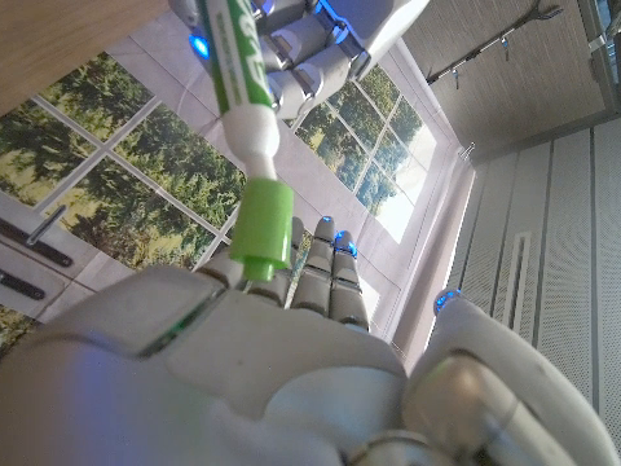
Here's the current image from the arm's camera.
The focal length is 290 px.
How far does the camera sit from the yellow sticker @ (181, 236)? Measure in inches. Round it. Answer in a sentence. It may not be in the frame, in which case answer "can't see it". can't see it
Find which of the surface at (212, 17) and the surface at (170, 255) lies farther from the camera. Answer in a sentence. The surface at (170, 255), it's more distant.
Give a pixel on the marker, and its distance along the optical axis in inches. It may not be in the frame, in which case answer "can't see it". (230, 65), 4 inches
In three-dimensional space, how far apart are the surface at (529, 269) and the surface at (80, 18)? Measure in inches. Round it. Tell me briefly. Estimated: 69 inches.
